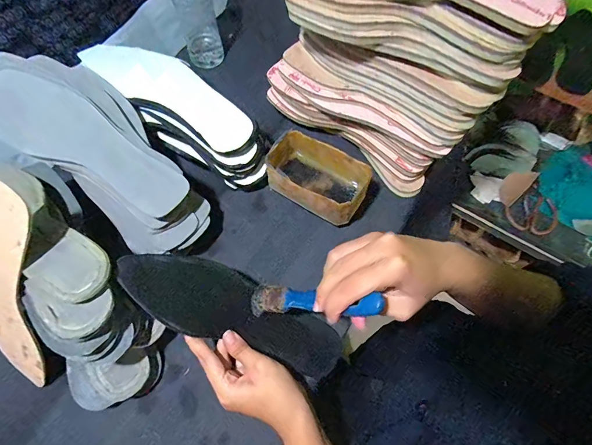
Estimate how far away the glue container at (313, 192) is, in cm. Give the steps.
Endpoints: (269, 150), (363, 201)
Actual size ~ 13.5 cm
Size in pixels = sqrt((363 - 269)**2 + (201 - 150)**2) = 107 px
Focal length ~ 340 px
Distance from the camera = focal length * actual size / size in pixels = 340 * 13.5 / 107 = 42.9 cm
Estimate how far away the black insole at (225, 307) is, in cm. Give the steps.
Endpoints: (116, 261), (343, 355)
Actual size ~ 26.3 cm
Size in pixels = sqrt((343 - 116)**2 + (355 - 261)**2) = 246 px
Distance from the camera = focal length * actual size / size in pixels = 340 * 26.3 / 246 = 36.3 cm
